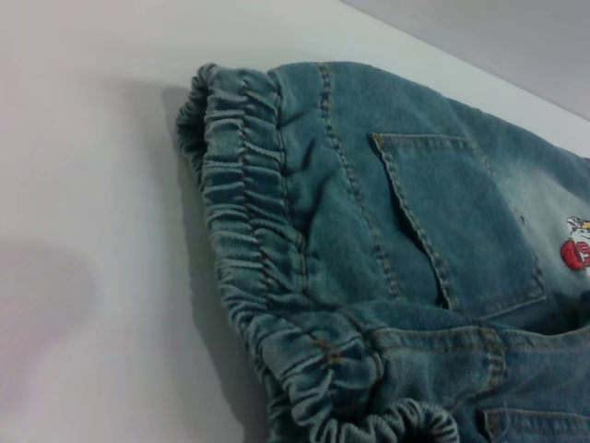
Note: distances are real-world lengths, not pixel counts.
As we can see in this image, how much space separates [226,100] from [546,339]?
23.0cm

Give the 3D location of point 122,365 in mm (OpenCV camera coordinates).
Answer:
(-64, 54, 218)

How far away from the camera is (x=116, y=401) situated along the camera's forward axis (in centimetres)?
21.1

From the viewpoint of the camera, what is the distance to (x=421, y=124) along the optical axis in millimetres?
411

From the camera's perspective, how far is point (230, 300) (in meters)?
0.239

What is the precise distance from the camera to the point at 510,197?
458 mm

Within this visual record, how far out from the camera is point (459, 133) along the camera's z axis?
441mm

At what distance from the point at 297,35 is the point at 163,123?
0.486 feet

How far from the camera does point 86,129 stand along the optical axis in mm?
258

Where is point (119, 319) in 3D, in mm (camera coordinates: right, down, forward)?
(-68, 38, 226)

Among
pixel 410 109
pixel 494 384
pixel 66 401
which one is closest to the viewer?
pixel 66 401

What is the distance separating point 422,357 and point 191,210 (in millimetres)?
130

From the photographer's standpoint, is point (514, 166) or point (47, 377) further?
point (514, 166)

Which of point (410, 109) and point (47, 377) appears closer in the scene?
point (47, 377)

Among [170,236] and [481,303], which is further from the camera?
[481,303]

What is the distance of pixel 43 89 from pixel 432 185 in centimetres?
24.7

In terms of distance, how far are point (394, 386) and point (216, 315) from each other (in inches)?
3.30

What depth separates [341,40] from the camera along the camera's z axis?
42.2 cm

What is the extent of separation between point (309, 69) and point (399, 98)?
10.0 cm

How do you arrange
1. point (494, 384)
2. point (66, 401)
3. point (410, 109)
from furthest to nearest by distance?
point (410, 109) > point (494, 384) > point (66, 401)

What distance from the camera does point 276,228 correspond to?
10.47 inches

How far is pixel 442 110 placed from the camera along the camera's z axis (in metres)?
0.440

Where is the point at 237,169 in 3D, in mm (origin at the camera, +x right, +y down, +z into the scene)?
(-24, -26, 265)
